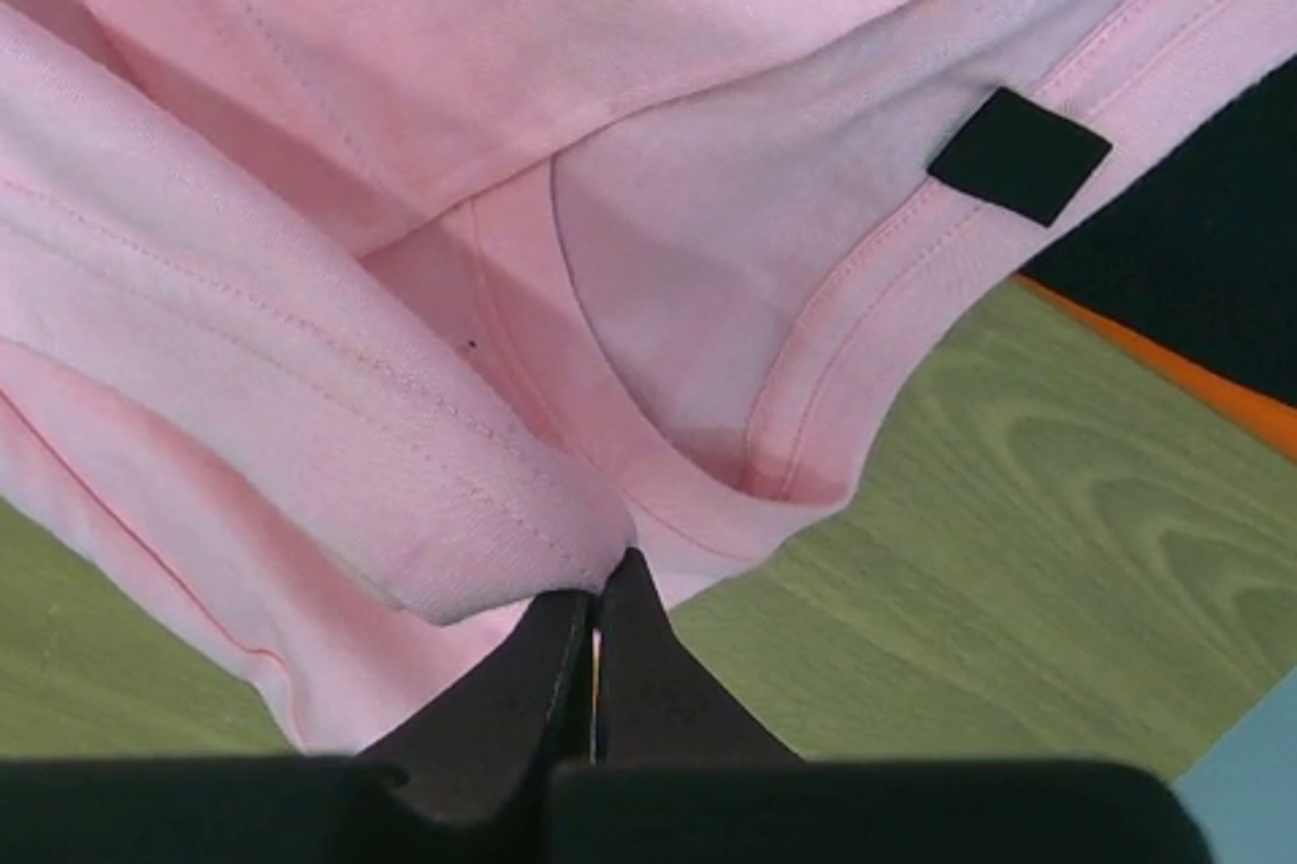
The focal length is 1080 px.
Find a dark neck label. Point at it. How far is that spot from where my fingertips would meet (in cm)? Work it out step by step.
Where the fingertips would meet: at (603, 574), depth ≈ 14.9 cm
Dark neck label: at (1019, 155), depth ≈ 15.6 cm
Ahead = object depth - fingertip depth = 15.6 - 14.9 = 0.7 cm
Right of the fingertips ≈ 6.0 cm
Down from the fingertips ≈ -6.0 cm
Total distance = √(ahead² + right² + down²) = √(0.7² + 6.0² + (-6.0)²) = 8.5 cm
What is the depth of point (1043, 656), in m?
0.254
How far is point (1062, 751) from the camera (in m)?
0.266
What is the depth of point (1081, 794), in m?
0.034
